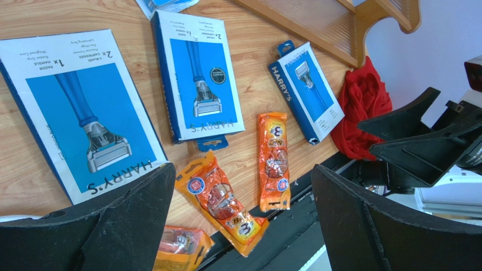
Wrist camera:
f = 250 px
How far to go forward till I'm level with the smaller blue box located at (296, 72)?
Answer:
0.343 m
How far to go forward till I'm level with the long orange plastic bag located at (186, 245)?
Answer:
0.020 m
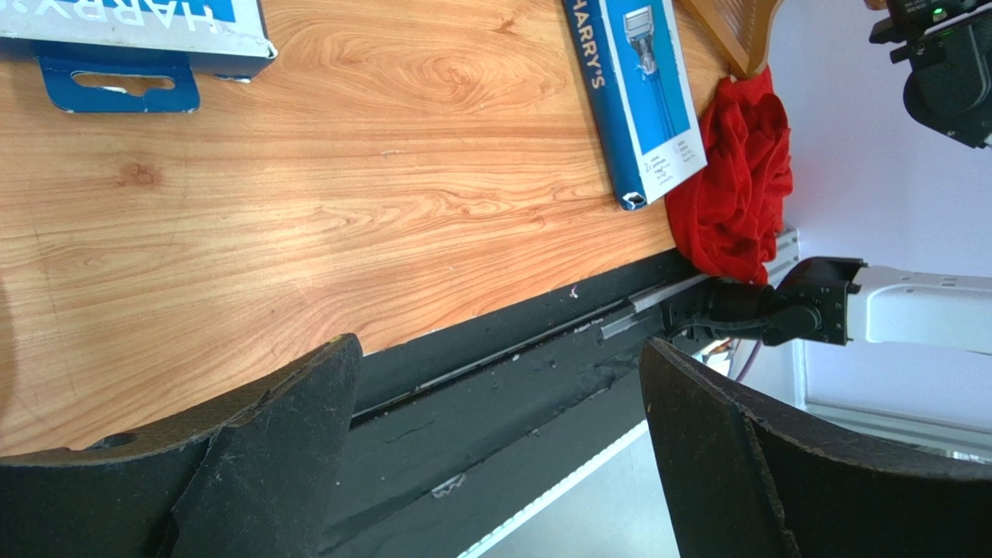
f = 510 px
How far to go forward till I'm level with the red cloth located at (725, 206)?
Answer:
0.317 m
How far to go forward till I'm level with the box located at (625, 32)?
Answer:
0.348 m
